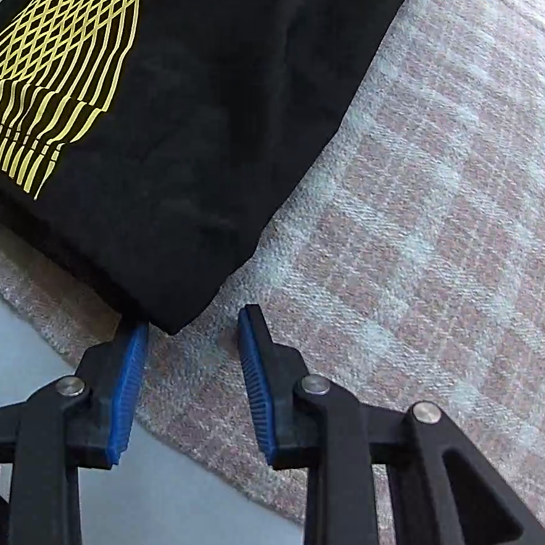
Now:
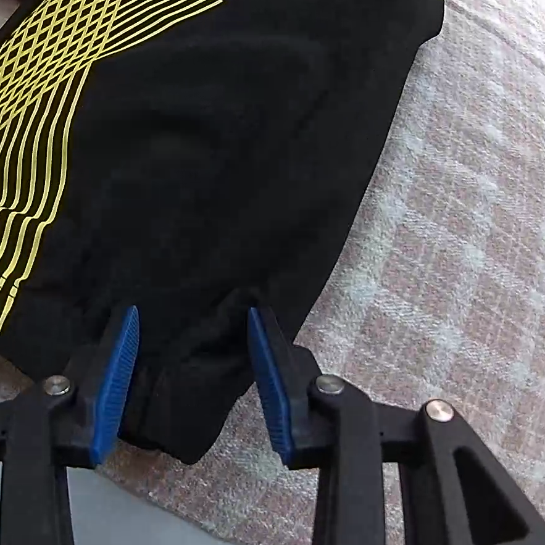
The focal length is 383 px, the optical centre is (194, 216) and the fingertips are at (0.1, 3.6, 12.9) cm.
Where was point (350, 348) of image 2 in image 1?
[305, 241]
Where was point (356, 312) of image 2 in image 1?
[313, 207]
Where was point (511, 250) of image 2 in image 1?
[493, 180]
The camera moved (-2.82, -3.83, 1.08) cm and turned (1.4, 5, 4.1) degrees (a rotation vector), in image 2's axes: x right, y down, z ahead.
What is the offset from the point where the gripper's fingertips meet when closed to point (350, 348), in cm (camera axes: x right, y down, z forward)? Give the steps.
In image 1: (305, 241)
Lens distortion: too large to triangulate
Depth: about 12.6 cm
Right of the camera: about 5.7 cm
Down from the camera: about 4.8 cm
From the fingertips = (right, down, depth) - fingertips = (5.7, 4.8, 12.6) - (0.1, 3.6, 12.9) = (5.6, 1.2, -0.3) cm
Would the fingertips close on that exact spot? no
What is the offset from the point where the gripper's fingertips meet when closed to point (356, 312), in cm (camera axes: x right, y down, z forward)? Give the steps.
In image 1: (313, 207)
Lens distortion: too large to triangulate
Depth: about 13.0 cm
Right of the camera: about 6.0 cm
Down from the camera: about 3.5 cm
From the fingertips = (right, down, depth) - fingertips = (6.0, 3.5, 13.0) - (0.1, 3.6, 12.9) = (5.9, -0.1, 0.1) cm
Would the fingertips close on that exact spot? no
